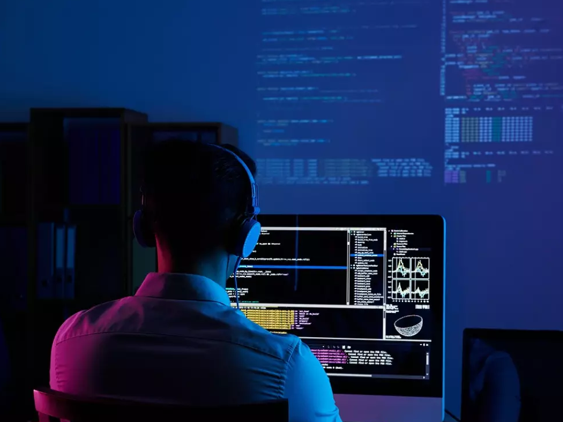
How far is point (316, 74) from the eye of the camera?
339cm

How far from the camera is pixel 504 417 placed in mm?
1913

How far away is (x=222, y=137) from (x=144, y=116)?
20.2 inches

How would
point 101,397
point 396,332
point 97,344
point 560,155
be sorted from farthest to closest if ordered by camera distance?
point 560,155 → point 396,332 → point 97,344 → point 101,397

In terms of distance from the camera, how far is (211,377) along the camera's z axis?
1.14 metres

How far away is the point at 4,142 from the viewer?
142 inches

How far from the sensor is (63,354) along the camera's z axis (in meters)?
1.26

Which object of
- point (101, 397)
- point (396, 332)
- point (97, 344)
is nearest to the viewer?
point (101, 397)

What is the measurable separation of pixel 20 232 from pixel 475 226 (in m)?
2.05

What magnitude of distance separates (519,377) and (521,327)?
4.71ft

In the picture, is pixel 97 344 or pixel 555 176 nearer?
pixel 97 344

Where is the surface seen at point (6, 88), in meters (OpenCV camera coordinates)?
(-1.34, -0.60, 3.60)

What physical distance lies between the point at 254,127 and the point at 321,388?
7.62 feet

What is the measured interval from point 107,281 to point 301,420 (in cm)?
243

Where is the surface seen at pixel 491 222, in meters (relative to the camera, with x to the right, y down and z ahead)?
(0.93, 0.05, 3.29)

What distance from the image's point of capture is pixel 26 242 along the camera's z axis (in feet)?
10.9

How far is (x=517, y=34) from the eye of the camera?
324cm

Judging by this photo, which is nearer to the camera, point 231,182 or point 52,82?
point 231,182

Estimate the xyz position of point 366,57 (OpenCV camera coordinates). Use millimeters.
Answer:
(385, -697, 3358)

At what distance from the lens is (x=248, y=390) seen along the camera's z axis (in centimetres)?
115

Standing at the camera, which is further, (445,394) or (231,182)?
(445,394)

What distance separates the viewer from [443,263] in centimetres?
198

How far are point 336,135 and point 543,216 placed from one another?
98 centimetres
